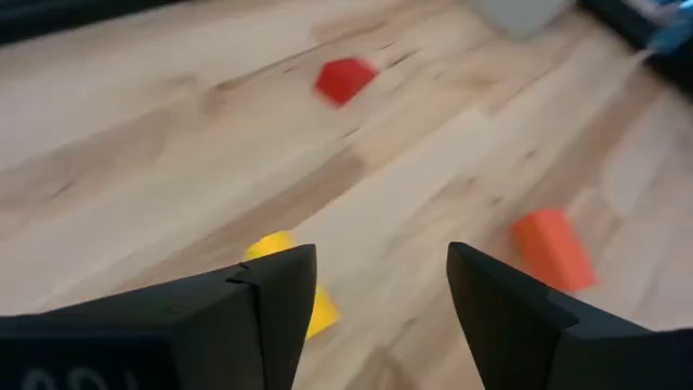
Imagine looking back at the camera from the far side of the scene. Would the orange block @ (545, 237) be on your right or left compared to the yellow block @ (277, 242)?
left

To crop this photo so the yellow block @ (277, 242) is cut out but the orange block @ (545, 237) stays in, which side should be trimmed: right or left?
left

